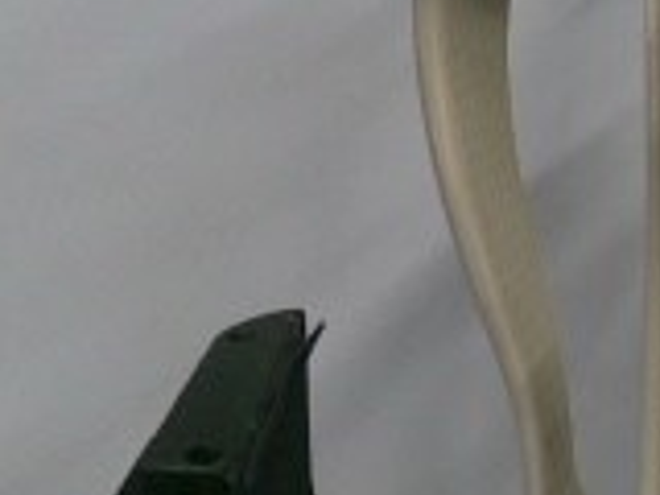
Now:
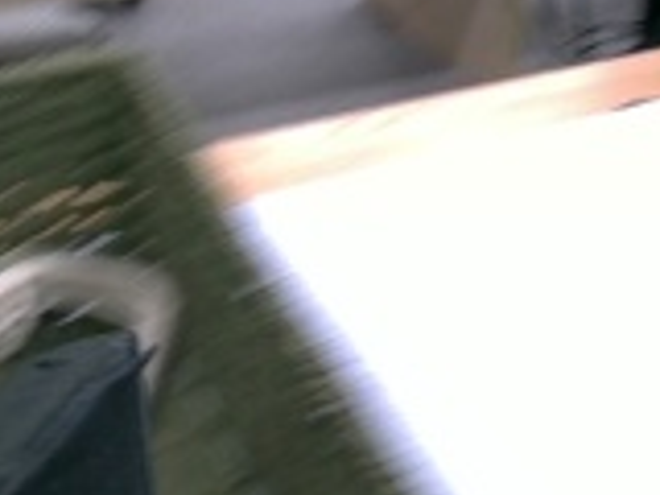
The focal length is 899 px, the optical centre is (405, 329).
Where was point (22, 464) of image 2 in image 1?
on the gripper
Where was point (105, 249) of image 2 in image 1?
out of view
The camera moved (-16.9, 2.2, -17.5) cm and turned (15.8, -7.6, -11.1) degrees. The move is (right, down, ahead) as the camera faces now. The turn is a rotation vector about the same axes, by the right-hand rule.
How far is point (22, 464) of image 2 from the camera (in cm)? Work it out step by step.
Match in image 1: it moves with the camera, so can't triangulate
Depth by eye ≈ 7.0 cm
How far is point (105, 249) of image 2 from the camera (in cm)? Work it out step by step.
Match in image 1: out of view, so can't triangulate
Depth by eye ≈ 36.4 cm
